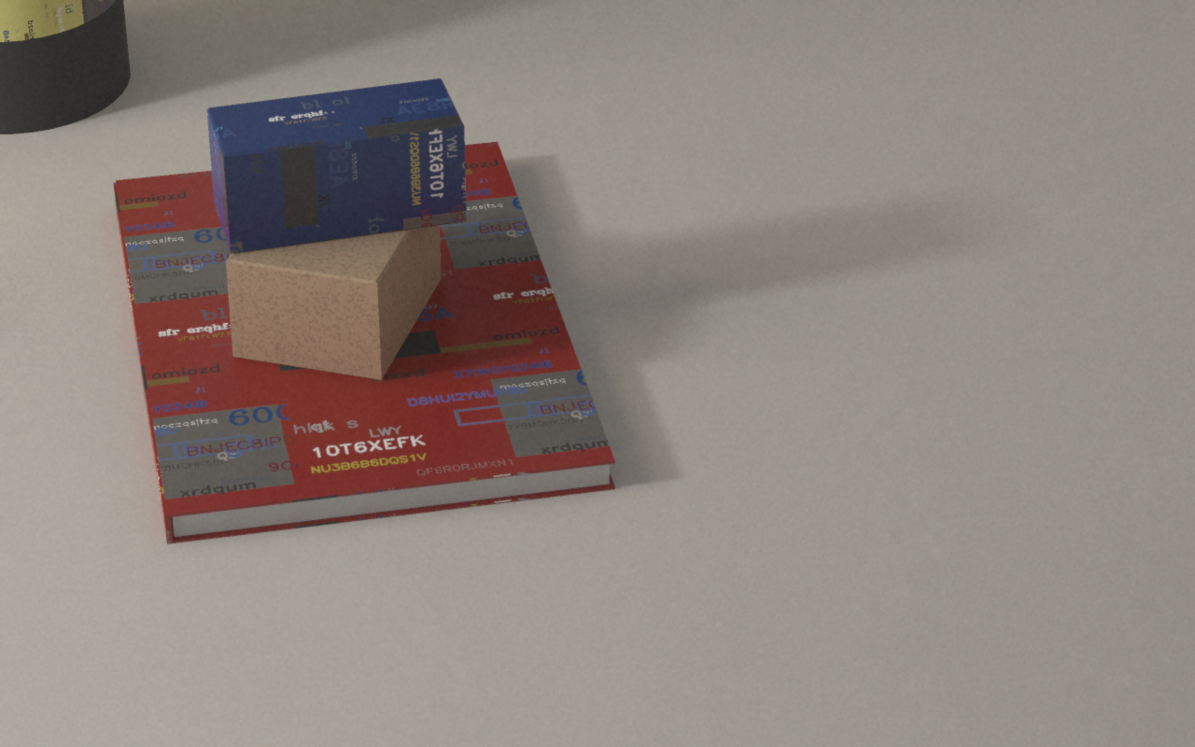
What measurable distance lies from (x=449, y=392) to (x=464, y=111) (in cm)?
21.1

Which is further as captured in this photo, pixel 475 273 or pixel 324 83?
pixel 324 83

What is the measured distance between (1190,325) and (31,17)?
446 mm

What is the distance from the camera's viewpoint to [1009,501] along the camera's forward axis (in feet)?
3.187

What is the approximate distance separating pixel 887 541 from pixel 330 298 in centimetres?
19.9

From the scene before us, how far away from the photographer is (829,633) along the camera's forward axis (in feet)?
3.004

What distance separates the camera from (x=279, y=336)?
3.307 feet

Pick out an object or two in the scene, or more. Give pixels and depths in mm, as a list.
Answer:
- box [337, 164]: 991 mm

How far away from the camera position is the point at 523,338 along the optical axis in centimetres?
102.9

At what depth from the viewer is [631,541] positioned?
0.954m

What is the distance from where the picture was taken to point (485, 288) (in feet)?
3.463

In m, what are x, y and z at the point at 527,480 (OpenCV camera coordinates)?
(-0.022, 0.034, 0.969)

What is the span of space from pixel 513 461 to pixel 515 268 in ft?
0.383

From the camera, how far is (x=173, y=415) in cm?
99.1

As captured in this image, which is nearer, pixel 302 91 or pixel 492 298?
pixel 492 298

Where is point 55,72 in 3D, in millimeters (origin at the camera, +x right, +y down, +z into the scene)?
(-208, -115, 1159)

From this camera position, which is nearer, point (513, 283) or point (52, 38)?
point (513, 283)

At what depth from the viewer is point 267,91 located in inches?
47.10
